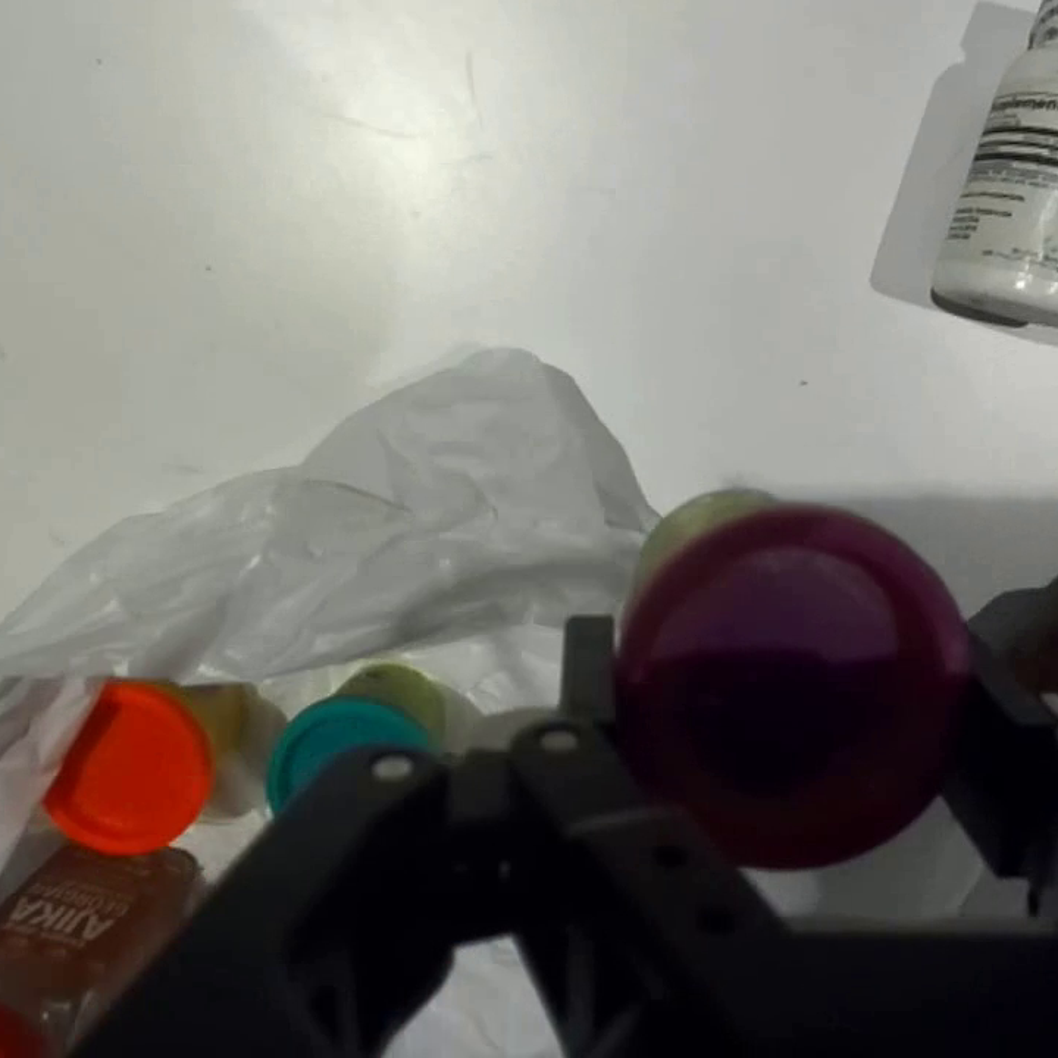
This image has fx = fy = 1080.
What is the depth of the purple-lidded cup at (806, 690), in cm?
14.9
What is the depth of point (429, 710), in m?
0.34
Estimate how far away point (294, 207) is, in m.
0.33
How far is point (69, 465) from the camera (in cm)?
34.6
